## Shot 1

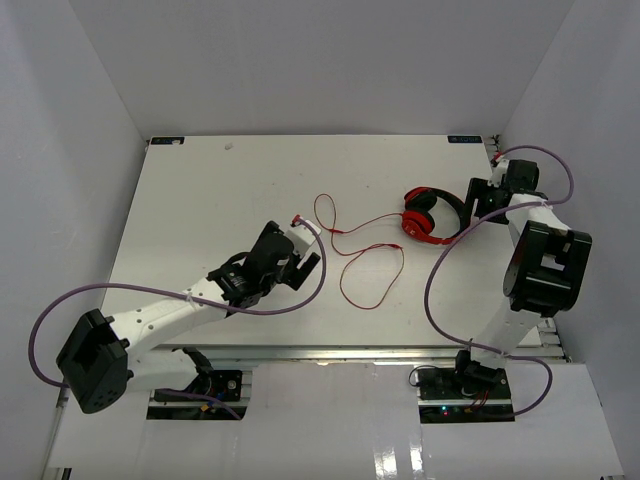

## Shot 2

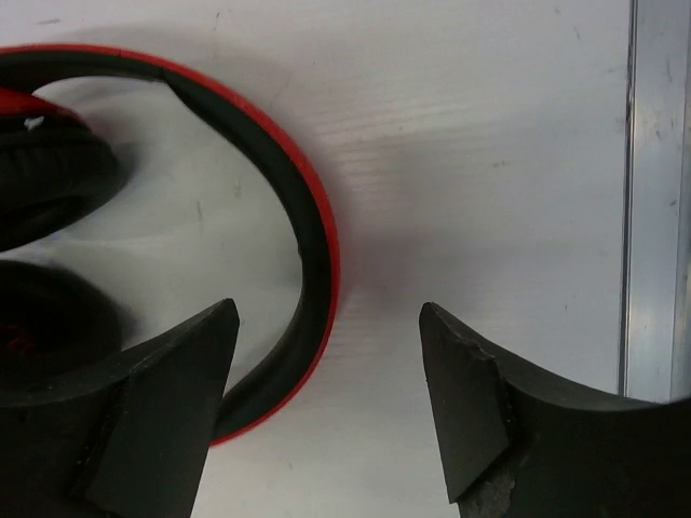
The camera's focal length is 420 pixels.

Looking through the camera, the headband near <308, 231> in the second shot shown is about sixteen centimetres away.
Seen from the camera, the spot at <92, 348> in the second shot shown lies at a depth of twenty centimetres.
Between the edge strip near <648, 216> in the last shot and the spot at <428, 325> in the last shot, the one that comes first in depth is the spot at <428, 325> in the last shot.
